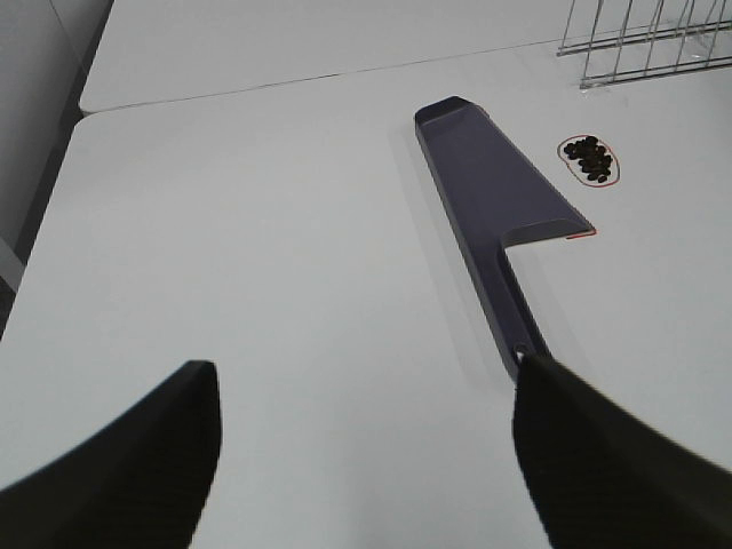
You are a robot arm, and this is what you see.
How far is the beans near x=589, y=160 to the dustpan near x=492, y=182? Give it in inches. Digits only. 4
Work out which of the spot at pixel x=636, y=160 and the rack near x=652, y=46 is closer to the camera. spot at pixel x=636, y=160
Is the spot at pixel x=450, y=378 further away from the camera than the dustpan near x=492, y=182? no
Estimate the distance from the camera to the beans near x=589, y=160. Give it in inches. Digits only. 21
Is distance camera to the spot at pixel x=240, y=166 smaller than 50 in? yes
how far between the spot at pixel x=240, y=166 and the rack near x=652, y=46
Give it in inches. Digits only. 18
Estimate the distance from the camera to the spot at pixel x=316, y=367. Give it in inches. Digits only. 16
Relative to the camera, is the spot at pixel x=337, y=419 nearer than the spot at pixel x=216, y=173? yes
